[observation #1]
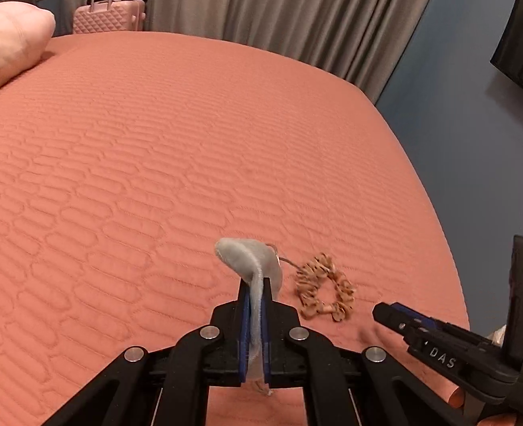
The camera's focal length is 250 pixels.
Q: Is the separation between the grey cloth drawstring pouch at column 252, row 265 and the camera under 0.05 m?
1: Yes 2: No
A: 2
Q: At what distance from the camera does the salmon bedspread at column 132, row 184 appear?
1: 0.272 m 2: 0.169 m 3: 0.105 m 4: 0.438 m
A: 1
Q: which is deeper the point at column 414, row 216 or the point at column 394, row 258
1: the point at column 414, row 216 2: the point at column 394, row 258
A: 1
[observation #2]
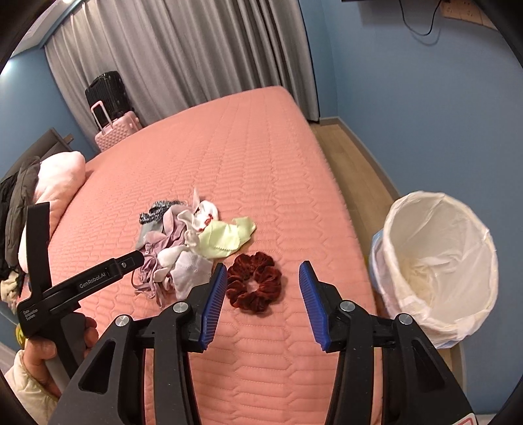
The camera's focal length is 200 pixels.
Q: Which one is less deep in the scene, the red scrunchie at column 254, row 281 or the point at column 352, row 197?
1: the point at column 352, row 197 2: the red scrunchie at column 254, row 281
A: 2
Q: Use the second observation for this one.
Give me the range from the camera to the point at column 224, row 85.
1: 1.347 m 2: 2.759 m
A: 1
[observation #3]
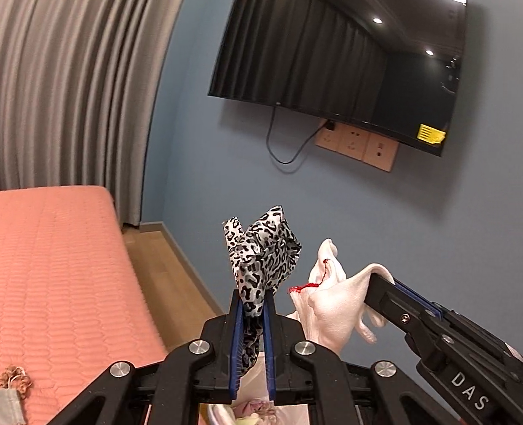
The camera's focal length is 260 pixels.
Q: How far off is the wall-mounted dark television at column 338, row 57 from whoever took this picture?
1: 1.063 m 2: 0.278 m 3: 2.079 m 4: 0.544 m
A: 4
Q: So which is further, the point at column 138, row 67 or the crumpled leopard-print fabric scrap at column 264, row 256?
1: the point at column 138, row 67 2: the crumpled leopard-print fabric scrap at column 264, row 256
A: 1
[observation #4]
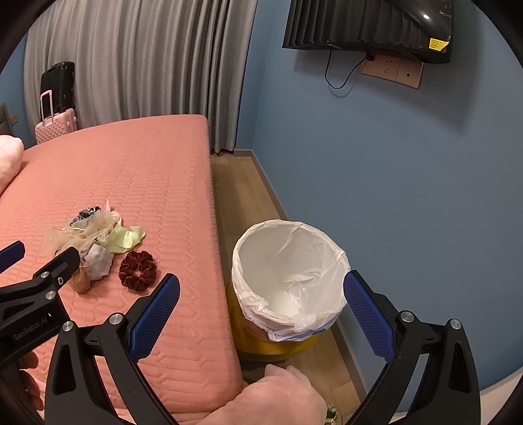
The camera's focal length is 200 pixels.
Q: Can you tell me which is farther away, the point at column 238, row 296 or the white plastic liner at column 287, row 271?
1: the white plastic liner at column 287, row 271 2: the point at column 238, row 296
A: 1
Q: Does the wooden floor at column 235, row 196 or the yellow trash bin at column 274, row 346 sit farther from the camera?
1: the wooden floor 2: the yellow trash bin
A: 1
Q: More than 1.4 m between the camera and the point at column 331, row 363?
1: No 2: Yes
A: 1
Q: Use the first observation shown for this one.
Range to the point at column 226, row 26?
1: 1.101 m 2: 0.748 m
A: 1
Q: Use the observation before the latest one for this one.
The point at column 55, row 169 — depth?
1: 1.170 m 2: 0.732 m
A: 1
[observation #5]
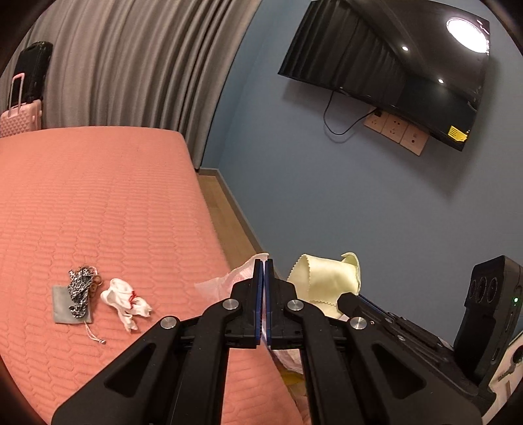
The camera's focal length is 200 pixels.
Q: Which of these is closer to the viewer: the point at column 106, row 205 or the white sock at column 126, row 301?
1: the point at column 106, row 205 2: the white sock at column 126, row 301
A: 2
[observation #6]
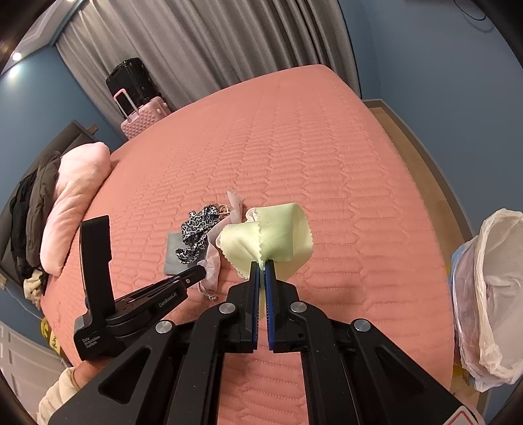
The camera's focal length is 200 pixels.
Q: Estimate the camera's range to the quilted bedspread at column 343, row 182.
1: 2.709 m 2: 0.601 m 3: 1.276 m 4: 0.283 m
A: 4
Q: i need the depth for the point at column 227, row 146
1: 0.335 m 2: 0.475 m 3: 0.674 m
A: 2
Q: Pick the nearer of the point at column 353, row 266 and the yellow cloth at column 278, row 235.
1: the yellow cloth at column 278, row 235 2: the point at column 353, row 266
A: 1
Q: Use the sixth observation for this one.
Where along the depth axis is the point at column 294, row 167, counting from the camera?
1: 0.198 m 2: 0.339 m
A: 2
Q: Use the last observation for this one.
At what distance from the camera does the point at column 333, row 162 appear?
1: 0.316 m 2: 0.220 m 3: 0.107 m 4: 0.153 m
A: 1
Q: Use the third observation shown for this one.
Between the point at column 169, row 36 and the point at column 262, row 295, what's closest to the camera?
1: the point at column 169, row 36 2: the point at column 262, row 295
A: 2
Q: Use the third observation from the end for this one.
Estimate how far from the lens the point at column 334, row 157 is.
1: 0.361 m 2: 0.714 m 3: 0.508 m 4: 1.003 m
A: 2
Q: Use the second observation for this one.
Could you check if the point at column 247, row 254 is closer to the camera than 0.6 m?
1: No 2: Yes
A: 2
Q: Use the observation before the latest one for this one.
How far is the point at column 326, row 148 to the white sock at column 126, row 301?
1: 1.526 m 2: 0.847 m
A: 2
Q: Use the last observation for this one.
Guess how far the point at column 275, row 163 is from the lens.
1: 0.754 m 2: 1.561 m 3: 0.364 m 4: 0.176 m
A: 3
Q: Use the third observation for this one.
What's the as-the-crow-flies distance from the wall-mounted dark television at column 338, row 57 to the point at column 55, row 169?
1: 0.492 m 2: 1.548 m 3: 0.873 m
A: 2
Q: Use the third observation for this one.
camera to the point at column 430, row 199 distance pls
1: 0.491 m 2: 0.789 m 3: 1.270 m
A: 1
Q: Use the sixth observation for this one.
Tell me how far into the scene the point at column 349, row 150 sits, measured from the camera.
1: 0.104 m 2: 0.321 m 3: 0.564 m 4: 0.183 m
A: 2
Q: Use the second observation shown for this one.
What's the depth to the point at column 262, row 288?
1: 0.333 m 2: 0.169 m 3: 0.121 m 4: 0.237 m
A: 4
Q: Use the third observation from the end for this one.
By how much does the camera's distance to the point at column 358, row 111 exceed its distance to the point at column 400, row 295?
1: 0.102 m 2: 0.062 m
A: 1
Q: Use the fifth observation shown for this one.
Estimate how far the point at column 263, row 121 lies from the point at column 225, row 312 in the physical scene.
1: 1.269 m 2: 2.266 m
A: 1
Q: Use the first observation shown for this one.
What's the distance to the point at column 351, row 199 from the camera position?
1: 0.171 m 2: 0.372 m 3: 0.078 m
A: 2
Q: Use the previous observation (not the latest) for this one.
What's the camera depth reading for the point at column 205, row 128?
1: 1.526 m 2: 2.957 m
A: 1
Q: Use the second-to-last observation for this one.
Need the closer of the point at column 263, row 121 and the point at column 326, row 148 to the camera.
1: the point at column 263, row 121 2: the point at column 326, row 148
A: 2
